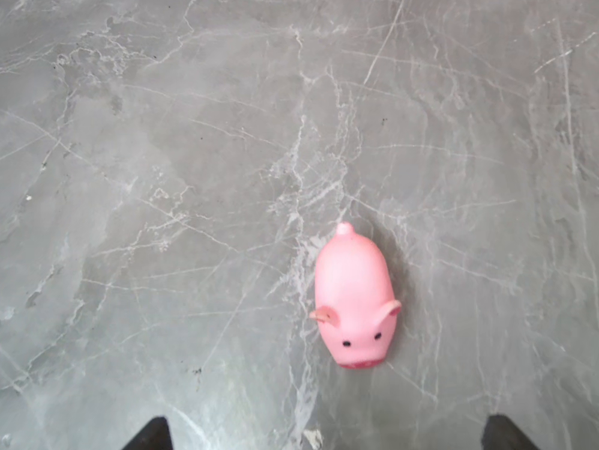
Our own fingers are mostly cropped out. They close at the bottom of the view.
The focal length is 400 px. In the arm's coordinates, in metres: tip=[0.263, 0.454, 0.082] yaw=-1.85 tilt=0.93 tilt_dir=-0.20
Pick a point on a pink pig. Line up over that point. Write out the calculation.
Pink pig: pixel (355, 313)
Where the gripper would land: (348, 433)
Offset right in the picture ≈ 0.005 m
Offset up in the picture ≈ 0.036 m
Picture right, in the arm's axes = (cos(yaw), sin(yaw)) = (cos(-1.85), sin(-1.85)) = (-0.276, -0.961)
Picture up, in the arm's axes = (-sin(yaw), cos(yaw)) = (0.961, -0.276)
Move = offset right · picture right + offset up · picture up = 0.005 · (-0.276, -0.961) + 0.036 · (0.961, -0.276) = (0.033, -0.015) m
Target = tip + move = (0.263, 0.454) + (0.033, -0.015) = (0.296, 0.439) m
Length of the move = √(0.033² + (-0.015)²) = 0.036 m
Lined up before the move (within 0.02 m)? 0.036 ≥ 0.02, so no
